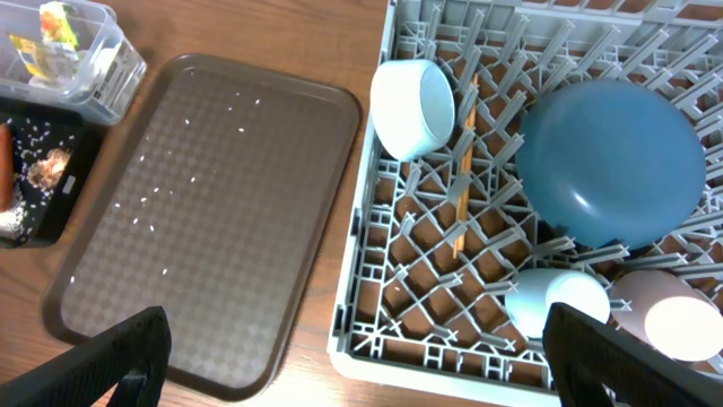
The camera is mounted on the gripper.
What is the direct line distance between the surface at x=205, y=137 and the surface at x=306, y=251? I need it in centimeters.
21.5 centimeters
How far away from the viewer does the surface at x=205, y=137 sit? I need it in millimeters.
501 millimeters
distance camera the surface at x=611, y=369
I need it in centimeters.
7.1 centimeters
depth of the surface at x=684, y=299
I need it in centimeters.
34.1 centimeters
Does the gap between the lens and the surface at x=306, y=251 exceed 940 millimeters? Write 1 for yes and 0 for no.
0
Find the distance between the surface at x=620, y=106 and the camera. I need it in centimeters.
38.5 centimeters
